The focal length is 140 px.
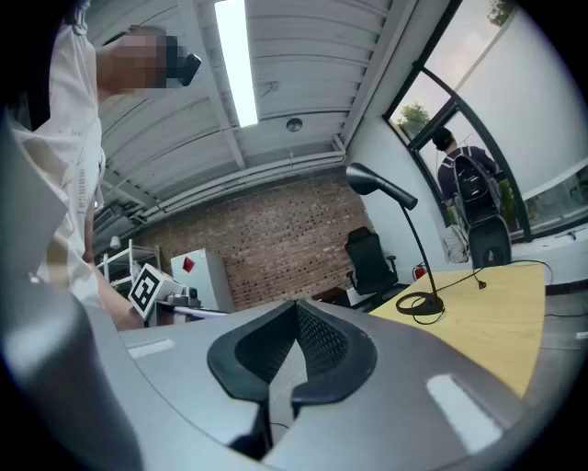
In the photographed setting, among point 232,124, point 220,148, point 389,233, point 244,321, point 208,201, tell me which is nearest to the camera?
point 244,321

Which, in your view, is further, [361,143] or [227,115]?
[361,143]

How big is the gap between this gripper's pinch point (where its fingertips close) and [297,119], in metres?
1.812

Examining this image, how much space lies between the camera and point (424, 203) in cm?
130.2

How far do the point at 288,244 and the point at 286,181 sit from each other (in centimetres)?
115.5

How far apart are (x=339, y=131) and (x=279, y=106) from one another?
1.245m

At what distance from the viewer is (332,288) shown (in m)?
2.070

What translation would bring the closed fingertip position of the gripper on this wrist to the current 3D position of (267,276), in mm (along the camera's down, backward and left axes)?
(641, -1977, 426)

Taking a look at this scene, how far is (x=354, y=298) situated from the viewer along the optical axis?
201.9 cm

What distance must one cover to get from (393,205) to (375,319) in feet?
7.414

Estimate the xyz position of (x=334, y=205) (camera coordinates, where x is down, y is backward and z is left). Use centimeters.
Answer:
(-47.0, -240.5, -70.2)

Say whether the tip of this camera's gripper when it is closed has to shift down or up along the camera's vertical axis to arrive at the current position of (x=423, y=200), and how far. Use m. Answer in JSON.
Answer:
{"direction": "up", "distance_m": 0.436}

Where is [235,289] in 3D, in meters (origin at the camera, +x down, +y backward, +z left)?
(0.908, -2.005, 0.947)

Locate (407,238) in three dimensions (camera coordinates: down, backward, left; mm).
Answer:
(99, -1686, -1613)

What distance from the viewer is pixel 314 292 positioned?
206.0 centimetres

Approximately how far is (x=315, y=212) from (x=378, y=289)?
5.002 ft

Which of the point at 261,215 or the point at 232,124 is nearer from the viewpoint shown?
the point at 232,124

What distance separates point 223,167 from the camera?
2169mm

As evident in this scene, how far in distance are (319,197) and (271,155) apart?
1155 mm

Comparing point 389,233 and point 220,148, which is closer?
point 220,148

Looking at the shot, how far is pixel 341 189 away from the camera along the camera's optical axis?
8.196 ft

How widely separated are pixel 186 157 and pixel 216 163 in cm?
48.7

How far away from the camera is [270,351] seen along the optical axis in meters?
0.075

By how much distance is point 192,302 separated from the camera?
0.630 feet

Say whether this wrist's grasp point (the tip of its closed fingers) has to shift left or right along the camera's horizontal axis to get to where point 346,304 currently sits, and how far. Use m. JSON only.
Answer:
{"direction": "right", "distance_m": 0.668}

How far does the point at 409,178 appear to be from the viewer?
1.402 m

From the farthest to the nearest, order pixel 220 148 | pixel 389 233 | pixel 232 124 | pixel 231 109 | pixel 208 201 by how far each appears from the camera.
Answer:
1. pixel 208 201
2. pixel 389 233
3. pixel 220 148
4. pixel 232 124
5. pixel 231 109
